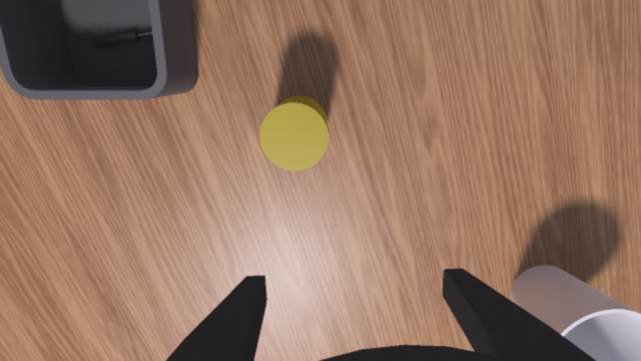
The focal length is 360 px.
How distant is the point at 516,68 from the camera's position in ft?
0.929

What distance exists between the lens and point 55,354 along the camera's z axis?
0.364 m

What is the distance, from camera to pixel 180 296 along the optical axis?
13.54 inches

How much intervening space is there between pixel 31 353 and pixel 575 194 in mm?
541

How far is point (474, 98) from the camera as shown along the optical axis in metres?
0.290

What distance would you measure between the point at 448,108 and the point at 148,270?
11.91 inches

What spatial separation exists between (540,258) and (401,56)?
22.4 cm

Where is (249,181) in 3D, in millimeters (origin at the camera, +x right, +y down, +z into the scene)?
(-61, 0, 310)

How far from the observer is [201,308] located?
1.141 feet

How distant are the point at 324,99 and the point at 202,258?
181 millimetres

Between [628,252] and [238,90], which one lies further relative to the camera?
[628,252]

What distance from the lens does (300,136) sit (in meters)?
0.231

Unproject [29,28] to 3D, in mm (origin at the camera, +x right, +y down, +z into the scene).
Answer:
(-193, -101, 239)

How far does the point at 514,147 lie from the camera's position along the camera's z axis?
30.2 centimetres

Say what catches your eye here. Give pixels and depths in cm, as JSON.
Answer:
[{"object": "cup", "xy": [578, 305], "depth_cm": 26.6}, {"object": "cylinder", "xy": [294, 133], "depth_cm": 23.0}, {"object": "bin", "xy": [71, 58], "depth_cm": 27.9}]

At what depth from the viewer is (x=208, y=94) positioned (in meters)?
0.289

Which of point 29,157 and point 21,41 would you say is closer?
point 21,41
